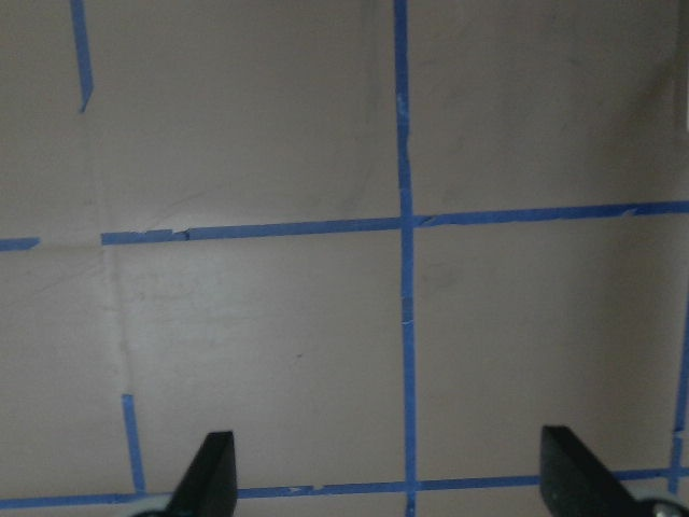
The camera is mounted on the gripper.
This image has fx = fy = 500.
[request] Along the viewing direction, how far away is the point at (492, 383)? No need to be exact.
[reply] ~45 centimetres
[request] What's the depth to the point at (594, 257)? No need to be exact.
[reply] ~44 centimetres
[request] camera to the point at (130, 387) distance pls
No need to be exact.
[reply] ~44 centimetres
